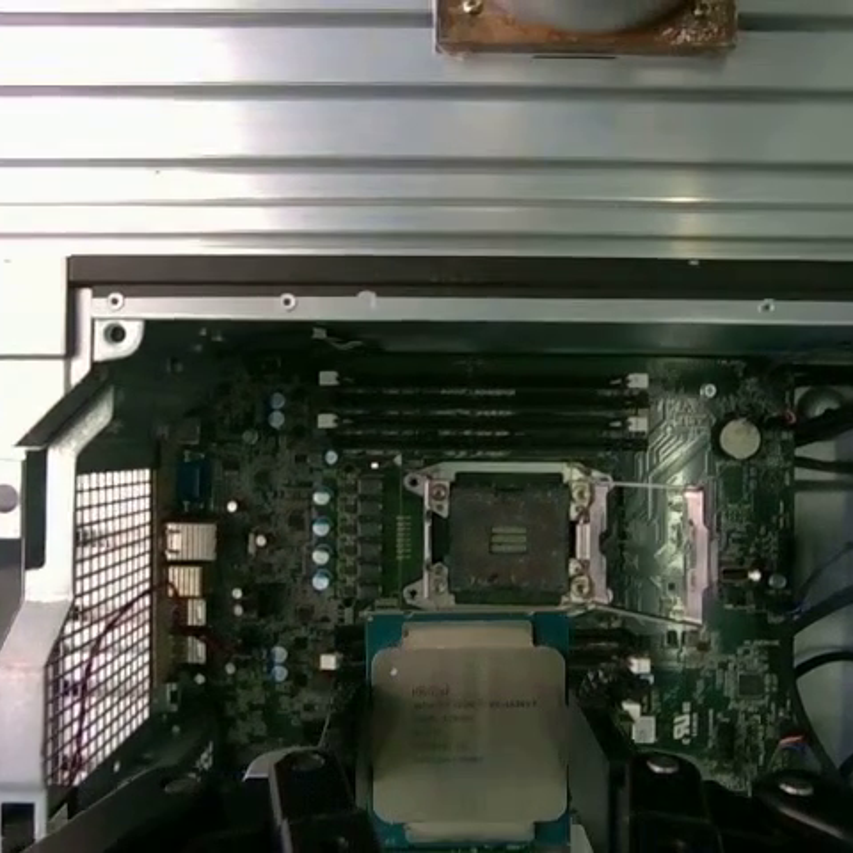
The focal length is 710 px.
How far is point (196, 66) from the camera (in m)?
0.37
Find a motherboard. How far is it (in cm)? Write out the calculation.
Location: (356, 487)
Opposite edges: (165, 553), (787, 576)
Apparent span = √((787 - 165)² + (576 - 553)²) = 622 px
Physical span ≈ 30.0 cm
Distance from the camera = focal length · physical span / apparent span = 710 · 30.0 / 622 = 34.2 cm
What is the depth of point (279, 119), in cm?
37.1
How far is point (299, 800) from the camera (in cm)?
10.0
